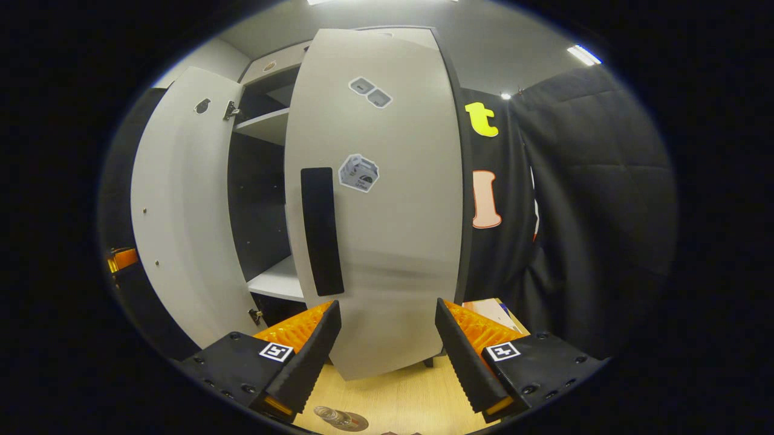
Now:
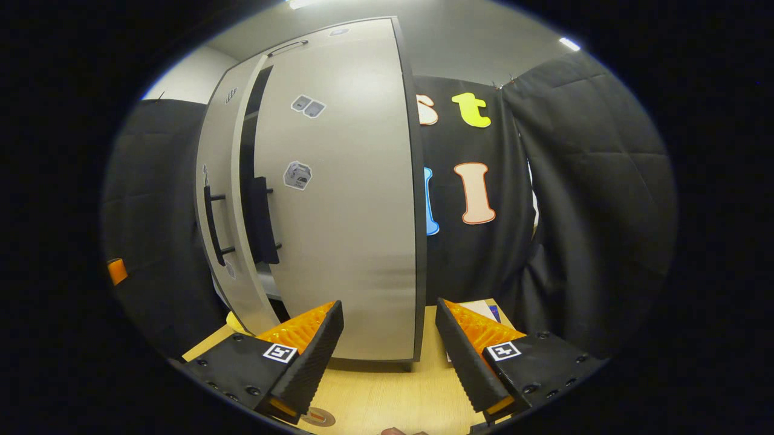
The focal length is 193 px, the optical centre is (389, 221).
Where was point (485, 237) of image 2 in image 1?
[492, 241]
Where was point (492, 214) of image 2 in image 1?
[498, 219]
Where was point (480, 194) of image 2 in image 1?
[488, 200]
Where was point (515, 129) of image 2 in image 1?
[520, 139]
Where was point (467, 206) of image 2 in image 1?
[476, 211]
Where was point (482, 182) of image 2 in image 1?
[490, 189]
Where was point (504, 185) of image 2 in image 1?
[509, 192]
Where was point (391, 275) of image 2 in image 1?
[437, 274]
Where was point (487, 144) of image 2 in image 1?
[494, 152]
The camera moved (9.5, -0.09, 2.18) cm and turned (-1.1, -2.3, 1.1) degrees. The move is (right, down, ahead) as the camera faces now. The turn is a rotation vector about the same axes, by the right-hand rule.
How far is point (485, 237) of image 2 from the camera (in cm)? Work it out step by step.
In image 1: (492, 241)
Lens distortion: too large to triangulate
Depth by eye: about 83.3 cm
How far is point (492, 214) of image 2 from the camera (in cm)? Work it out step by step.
In image 1: (498, 219)
Lens distortion: too large to triangulate
Depth by eye: about 81.6 cm
